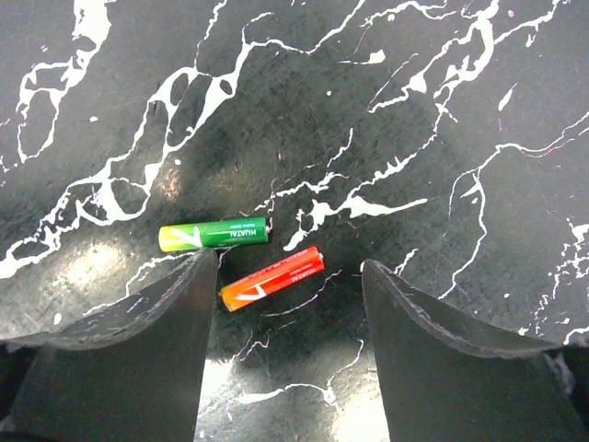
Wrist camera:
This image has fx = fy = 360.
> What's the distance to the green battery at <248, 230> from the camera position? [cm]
14.4 centimeters
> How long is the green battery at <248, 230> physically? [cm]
4.5 centimeters
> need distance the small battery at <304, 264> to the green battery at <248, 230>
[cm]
2.7 centimeters
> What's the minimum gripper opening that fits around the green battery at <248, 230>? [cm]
1.0 centimeters
